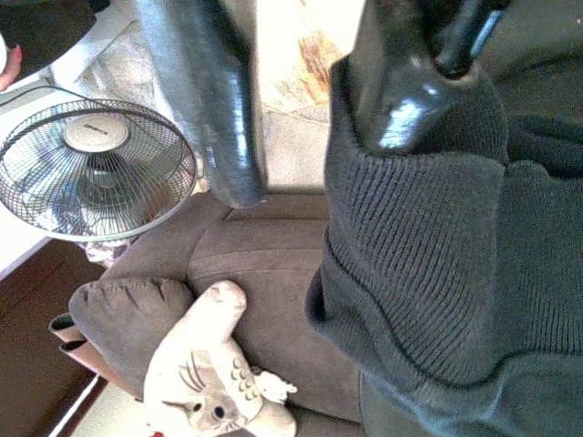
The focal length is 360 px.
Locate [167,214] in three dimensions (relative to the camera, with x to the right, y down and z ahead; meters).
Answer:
(-0.216, -0.014, 0.640)

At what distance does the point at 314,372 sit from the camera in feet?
2.370

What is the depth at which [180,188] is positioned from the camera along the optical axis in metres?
0.693

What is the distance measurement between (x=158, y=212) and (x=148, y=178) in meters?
0.075

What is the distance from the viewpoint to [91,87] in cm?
96.4

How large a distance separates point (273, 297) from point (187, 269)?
0.208 meters

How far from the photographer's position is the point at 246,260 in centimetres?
70.4

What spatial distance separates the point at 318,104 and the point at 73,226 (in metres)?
0.571

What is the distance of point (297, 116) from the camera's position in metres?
0.867

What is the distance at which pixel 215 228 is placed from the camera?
819 mm

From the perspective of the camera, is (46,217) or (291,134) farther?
(291,134)

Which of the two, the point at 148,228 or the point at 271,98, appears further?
the point at 271,98

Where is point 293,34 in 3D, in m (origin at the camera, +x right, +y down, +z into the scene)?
(0.009, -0.394, 0.756)

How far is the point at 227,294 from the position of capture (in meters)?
0.673

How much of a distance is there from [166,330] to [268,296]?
216 millimetres

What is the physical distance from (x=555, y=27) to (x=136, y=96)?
90.1cm

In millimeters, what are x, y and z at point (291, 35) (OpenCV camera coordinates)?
(3, -393, 759)

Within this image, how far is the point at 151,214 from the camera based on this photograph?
0.650 m

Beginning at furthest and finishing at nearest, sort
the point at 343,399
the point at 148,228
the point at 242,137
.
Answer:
the point at 343,399 → the point at 148,228 → the point at 242,137

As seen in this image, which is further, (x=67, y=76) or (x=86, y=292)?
(x=67, y=76)

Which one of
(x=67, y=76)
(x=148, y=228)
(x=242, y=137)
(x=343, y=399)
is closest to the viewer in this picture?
(x=242, y=137)

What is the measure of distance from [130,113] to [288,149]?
15.29 inches

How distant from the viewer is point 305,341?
0.679 meters
